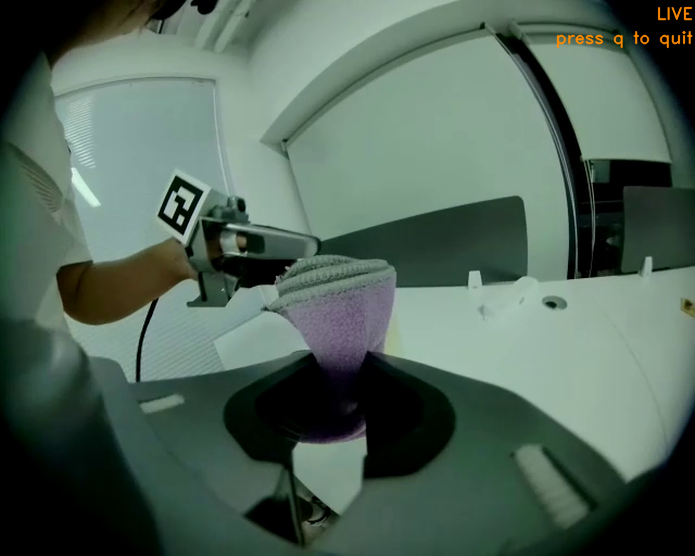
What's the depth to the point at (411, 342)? The depth at the point at (411, 342) is 337 mm.
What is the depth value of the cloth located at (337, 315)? Seen from the camera, the cloth located at (337, 315) lies at a depth of 82 mm.
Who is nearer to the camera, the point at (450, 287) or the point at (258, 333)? The nearer to the camera, of the point at (450, 287) and the point at (258, 333), is the point at (450, 287).
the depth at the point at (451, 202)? As far as I can tell, the point at (451, 202) is 545 mm from the camera.
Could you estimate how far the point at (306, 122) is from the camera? The camera is separated from the point at (306, 122) by 760 mm.
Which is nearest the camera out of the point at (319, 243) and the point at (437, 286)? From the camera's viewpoint, the closer of the point at (319, 243) and the point at (437, 286) is the point at (319, 243).
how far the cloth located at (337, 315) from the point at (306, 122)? The segment joining the cloth located at (337, 315) and the point at (306, 122) has a length of 1164 mm.
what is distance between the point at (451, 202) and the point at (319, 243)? The segment joining the point at (451, 202) and the point at (319, 243) has a length of 620 mm.
